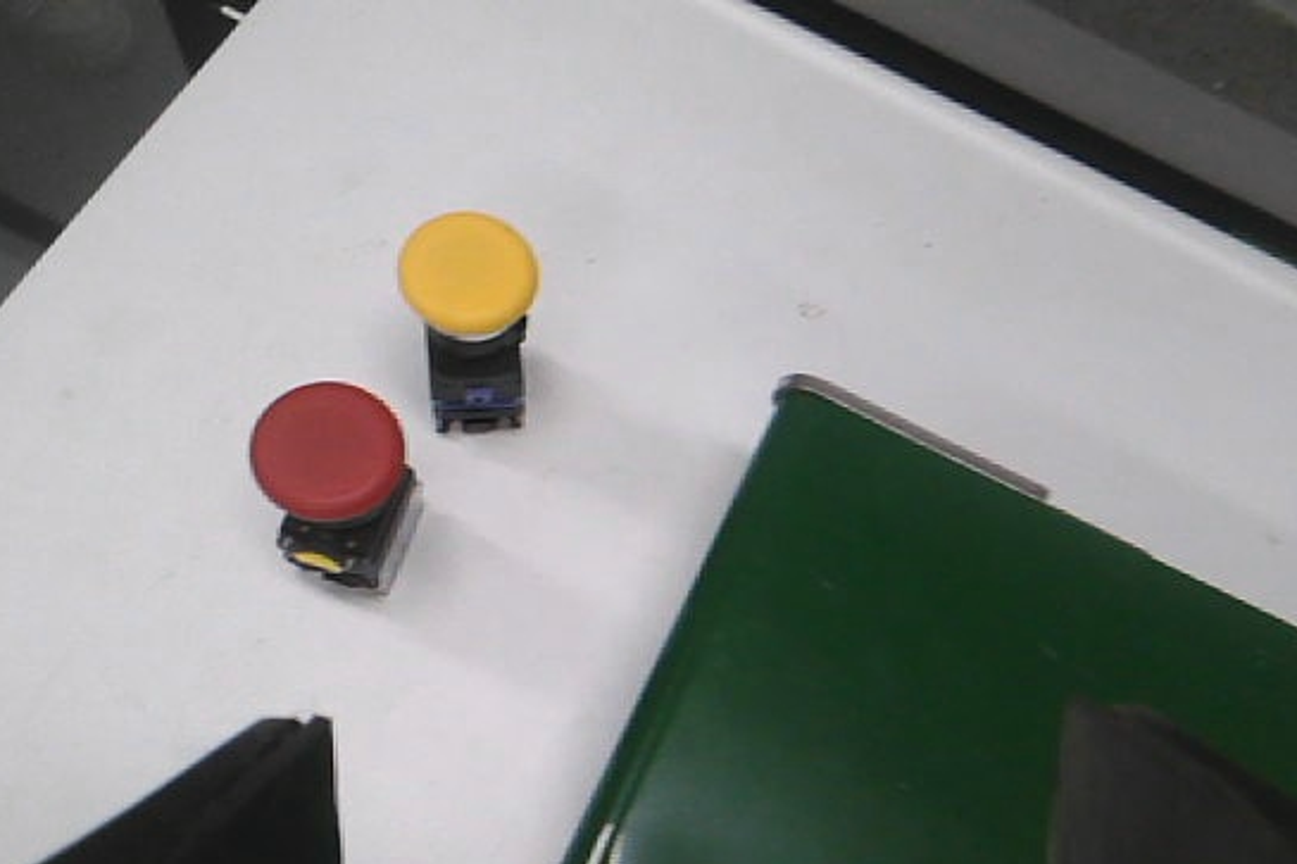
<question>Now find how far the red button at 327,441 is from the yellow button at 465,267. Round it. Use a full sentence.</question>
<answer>The vector from the yellow button at 465,267 to the red button at 327,441 has a length of 0.06m.</answer>
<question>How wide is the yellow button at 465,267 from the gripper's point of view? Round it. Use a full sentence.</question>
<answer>To fit around the yellow button at 465,267, the fingers should spread 0.04m.</answer>
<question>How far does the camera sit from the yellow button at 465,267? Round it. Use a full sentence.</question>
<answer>Relative to the camera, the yellow button at 465,267 sits at a depth of 0.32m.</answer>
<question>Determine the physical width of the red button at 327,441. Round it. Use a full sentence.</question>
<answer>A grasp on the red button at 327,441 requires a jaw opening of about 0.04m.</answer>
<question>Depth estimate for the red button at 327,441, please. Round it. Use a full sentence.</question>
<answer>In camera coordinates, the red button at 327,441 has a depth of 0.30m.</answer>
